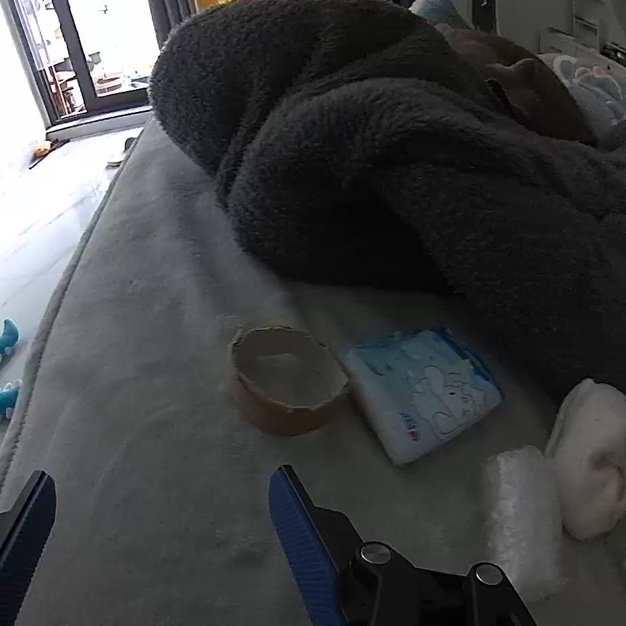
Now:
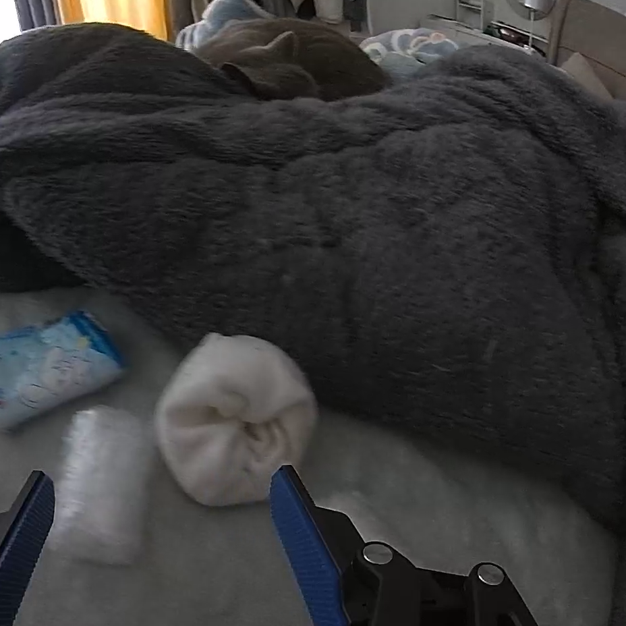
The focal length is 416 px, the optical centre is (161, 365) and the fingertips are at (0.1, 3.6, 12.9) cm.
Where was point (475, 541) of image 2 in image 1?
out of view
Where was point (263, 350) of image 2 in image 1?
out of view
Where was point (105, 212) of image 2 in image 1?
[523, 236]
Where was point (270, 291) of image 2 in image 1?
out of view
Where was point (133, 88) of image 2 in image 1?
[450, 87]
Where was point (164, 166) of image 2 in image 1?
[550, 200]
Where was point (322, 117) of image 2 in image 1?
[613, 176]
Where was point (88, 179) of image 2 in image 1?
[504, 193]
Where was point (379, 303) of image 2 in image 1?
out of view
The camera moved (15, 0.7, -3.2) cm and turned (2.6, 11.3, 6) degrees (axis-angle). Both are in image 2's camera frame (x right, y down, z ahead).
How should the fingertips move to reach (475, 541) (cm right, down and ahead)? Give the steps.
Same point in image 1: out of view, so can't triangulate
Estimated depth ≈ 13.1 cm
Right of the camera ≈ 13.8 cm
Down from the camera ≈ 7.7 cm
From the fingertips = (right, down, depth) - fingertips = (13.8, 7.7, 13.1) - (0.1, 3.6, 12.9) = (13.7, 4.1, 0.2) cm
Between the fingers? no
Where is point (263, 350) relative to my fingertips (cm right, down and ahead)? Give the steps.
Same point in image 1: out of view, so can't triangulate
Estimated depth ≈ 16.3 cm
Right of the camera = (x - centre x) × depth / focal length = (263 - 161) × 16.3 / 416 = 4.0 cm
Down from the camera = (y - centre y) × depth / focal length = (350 - 365) × 16.3 / 416 = -0.6 cm
From the fingertips = (right, down, depth) - fingertips = (4.0, -0.6, 16.3) - (0.1, 3.6, 12.9) = (3.9, -4.2, 3.4) cm
Between the fingers? no
